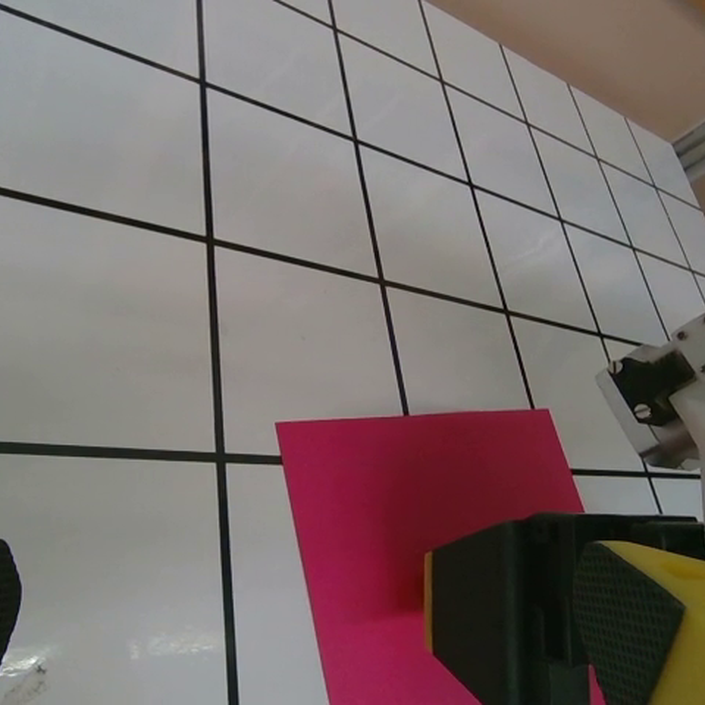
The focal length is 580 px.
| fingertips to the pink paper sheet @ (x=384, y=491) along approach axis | 13.5 centimeters. |
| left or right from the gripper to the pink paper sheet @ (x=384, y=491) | Right. |
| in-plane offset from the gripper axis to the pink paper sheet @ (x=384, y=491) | 4.0 centimeters to the right, 9.6 centimeters down. |
